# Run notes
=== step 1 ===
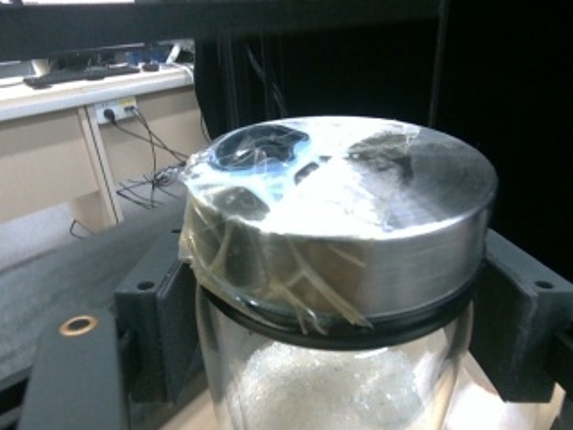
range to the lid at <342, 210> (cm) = 6.7
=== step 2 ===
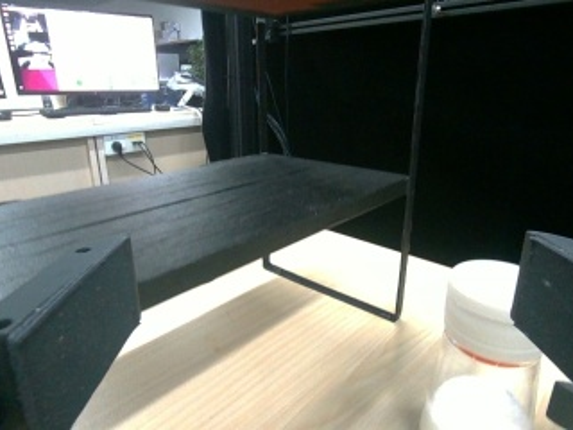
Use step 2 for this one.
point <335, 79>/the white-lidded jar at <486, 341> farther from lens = point <335, 79>
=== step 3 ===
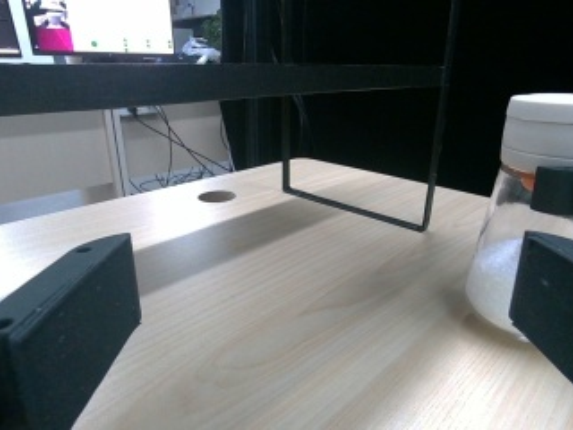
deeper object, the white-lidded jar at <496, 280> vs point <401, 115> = point <401, 115>
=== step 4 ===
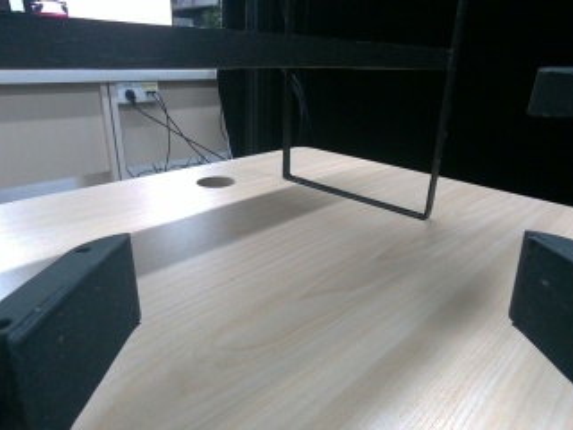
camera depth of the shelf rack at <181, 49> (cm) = 16.4
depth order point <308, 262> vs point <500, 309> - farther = point <308, 262>
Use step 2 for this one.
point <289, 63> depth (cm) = 142.3
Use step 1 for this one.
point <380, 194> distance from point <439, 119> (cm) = 116.1
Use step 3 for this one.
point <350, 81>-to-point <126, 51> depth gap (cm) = 158.1
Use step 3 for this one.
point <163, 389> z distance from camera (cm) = 20.7
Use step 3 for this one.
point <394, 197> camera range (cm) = 52.4
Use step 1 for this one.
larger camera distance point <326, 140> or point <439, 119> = point <439, 119>
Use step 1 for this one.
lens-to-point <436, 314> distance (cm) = 7.2
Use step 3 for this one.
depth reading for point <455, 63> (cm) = 106.4
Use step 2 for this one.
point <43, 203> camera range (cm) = 29.5
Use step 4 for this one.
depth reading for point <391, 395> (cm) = 19.0
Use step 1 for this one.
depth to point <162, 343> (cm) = 7.8
